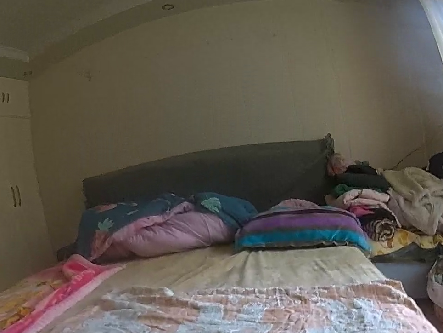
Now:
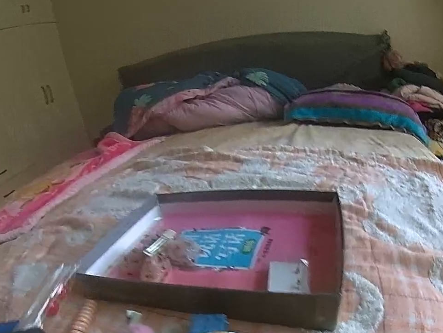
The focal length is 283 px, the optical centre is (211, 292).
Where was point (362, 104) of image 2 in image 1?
[307, 225]
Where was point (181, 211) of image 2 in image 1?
out of view
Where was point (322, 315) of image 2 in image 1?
out of view
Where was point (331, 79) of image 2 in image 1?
[279, 194]
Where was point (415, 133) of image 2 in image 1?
[357, 244]
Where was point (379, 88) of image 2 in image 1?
[324, 197]
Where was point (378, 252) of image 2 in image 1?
out of view
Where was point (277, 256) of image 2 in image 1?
out of view
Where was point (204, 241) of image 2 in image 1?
out of view
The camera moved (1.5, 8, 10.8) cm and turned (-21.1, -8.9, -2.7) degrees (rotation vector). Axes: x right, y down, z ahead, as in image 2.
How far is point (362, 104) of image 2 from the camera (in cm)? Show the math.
In image 1: (307, 225)
Lens distortion: too large to triangulate
Depth ≈ 83.3 cm
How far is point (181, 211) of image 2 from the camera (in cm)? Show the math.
In image 1: out of view, so can't triangulate
Depth ≈ 46.2 cm
